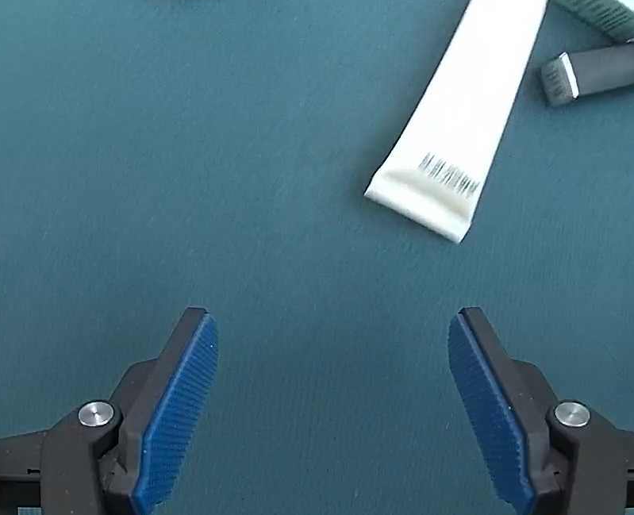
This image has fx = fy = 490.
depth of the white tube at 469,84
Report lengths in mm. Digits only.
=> 147
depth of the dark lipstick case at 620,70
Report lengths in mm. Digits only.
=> 151
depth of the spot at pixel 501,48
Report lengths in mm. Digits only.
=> 145
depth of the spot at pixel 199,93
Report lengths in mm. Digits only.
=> 150
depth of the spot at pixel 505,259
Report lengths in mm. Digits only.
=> 165
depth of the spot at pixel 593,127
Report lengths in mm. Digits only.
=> 166
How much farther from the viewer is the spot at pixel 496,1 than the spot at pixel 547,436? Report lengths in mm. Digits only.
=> 73
